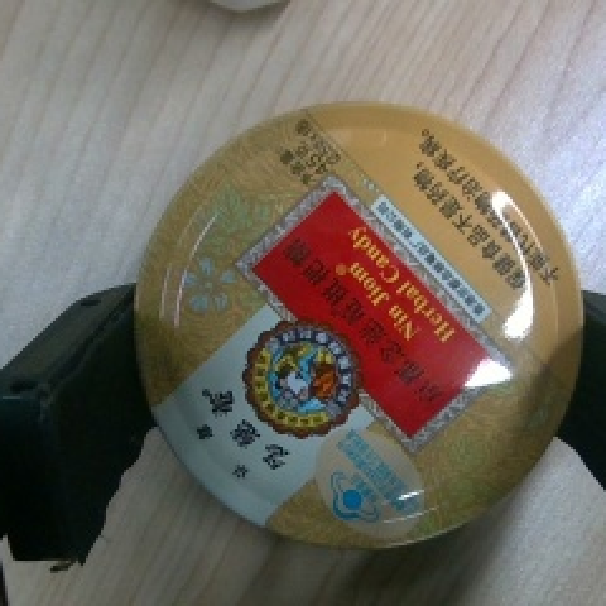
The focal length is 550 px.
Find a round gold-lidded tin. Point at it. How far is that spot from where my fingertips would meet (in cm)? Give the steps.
Where the fingertips would meet: at (344, 339), depth ≈ 11.4 cm
Round gold-lidded tin: at (359, 316), depth ≈ 7.6 cm
Ahead = object depth − fingertip depth = 7.6 − 11.4 = -3.8 cm
Right of the fingertips ≈ -0.1 cm
Down from the fingertips ≈ -0.6 cm
Distance = √(ahead² + right² + down²) = √((-3.8)² + (-0.1)² + (-0.6)²) = 3.8 cm
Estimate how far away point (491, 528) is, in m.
0.108
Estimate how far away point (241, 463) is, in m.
0.077
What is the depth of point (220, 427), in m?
0.077
